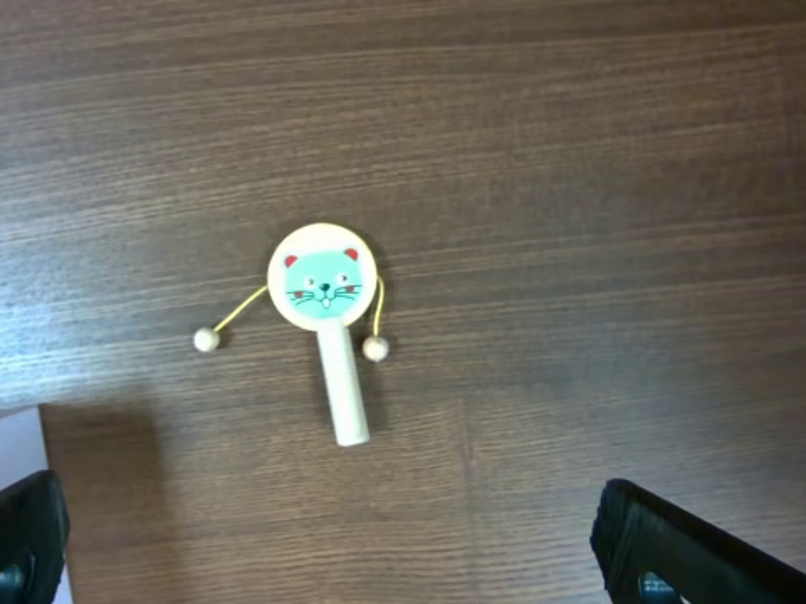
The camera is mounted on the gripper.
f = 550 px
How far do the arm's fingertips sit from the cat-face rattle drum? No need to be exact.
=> My estimate: 16 centimeters.
